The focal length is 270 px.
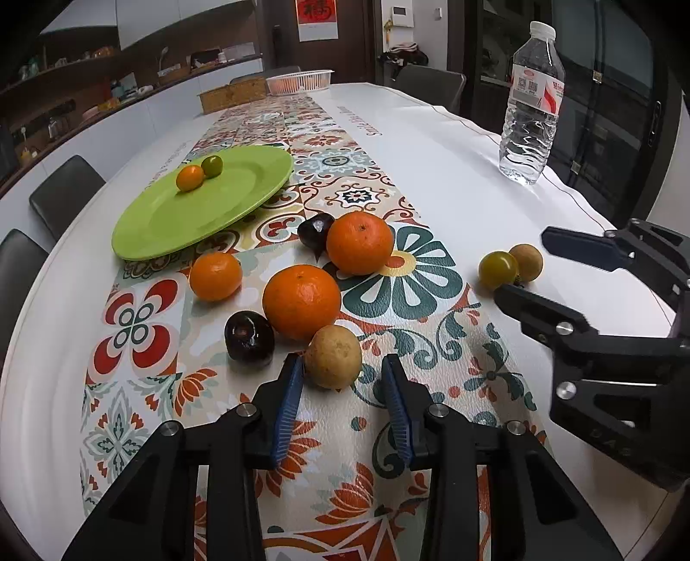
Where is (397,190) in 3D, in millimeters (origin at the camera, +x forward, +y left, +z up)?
(236, -53, 98)

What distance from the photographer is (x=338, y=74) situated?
1742 mm

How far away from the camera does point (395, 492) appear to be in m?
0.090

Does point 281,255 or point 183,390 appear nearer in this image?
point 183,390

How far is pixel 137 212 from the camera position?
9.25 inches

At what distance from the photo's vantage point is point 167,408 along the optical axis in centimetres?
11.6

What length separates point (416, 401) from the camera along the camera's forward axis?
8.4cm

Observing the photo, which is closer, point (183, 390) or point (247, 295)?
point (183, 390)

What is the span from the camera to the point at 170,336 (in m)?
0.146

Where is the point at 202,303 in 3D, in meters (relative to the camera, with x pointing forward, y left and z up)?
(0.162, 0.094, -0.007)

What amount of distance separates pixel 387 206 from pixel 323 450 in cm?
19.1

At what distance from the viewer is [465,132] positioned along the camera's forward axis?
384mm

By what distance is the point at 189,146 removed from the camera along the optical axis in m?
0.440

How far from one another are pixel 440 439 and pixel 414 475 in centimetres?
4.7

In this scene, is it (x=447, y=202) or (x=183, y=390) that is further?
(x=447, y=202)

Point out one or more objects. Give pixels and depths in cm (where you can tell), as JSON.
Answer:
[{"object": "tabletop", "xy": [453, 143], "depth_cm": 33.6}, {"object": "patterned runner", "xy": [388, 432]}, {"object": "green plate", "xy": [173, 216], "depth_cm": 23.3}]

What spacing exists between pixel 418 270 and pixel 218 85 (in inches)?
79.44

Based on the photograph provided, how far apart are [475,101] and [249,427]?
2159 millimetres
